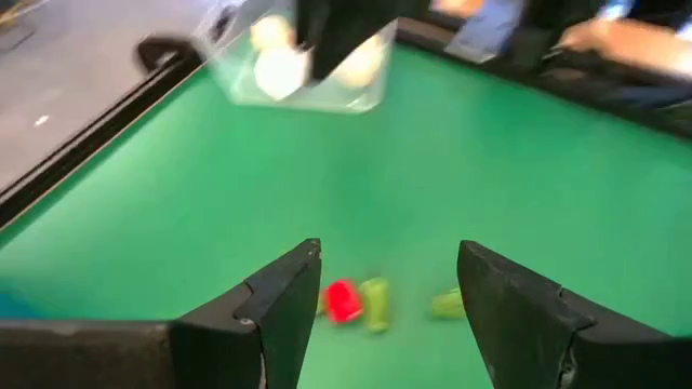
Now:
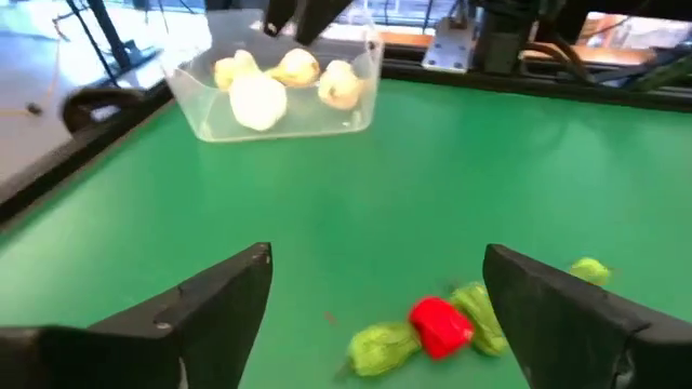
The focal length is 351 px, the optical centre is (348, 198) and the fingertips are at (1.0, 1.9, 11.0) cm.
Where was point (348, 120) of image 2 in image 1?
[358, 100]
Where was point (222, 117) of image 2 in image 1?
[251, 81]
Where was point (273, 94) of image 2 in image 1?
[293, 69]
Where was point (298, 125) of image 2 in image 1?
[315, 99]
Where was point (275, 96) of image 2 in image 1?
[295, 71]
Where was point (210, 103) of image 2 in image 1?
[242, 65]
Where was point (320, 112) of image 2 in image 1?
[334, 89]
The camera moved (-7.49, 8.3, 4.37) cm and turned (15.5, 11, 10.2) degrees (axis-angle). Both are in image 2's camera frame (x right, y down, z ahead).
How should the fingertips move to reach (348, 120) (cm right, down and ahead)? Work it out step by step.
In image 1: (358, 100)
Lens distortion: small
Corrected for the turn = (358, 100) rotated by (-15.5, -11, -10.2) degrees = (282, 202)
Parallax in y = 202 - 120 = 82 px
Pixels from centre = 202 - 198 = 4 px
Depth = (focal length × move down - pixels from centre × move ahead) / parallax = (351 × 8.3 - 4 × 4.37) / 82 = (2913.3 - 17.48) / 82 = 2895.82 / 82 = 35.3 cm
Right of the camera = (x - centre x) × depth / focal length = (348 - 348) × 35.3 / 351 = 0.0 cm
Down from the camera = (y - centre y) × depth / focal length = (120 - 198) × 35.3 / 351 = -7.8 cm
Offset = (right, down, depth) - fingertips = (0.0, -7.8, 35.3) - (1.0, 1.9, 11.0) = (-1.0, -9.7, 24.3) cm
Between the fingers? no
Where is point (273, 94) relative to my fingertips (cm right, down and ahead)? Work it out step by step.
In image 1: (293, 69)
Lens distortion: small
Corrected for the turn = (293, 69) rotated by (-15.5, -11, -10.2) degrees = (212, 183)
Parallax in y = 183 - 94 = 89 px
Pixels from centre = 183 - 198 = -15 px
Depth = (focal length × move down - pixels from centre × move ahead) / parallax = (351 × 8.3 - (-15) × 4.37) / 89 = (2913.3 - (-65.55)) / 89 = 2978.85 / 89 = 33.5 cm
Right of the camera ≈ -7.3 cm
Down from the camera ≈ -10.0 cm
Offset = (right, down, depth) - fingertips = (-7.3, -10.0, 33.5) - (1.0, 1.9, 11.0) = (-8.3, -11.9, 22.5) cm
Between the fingers? no
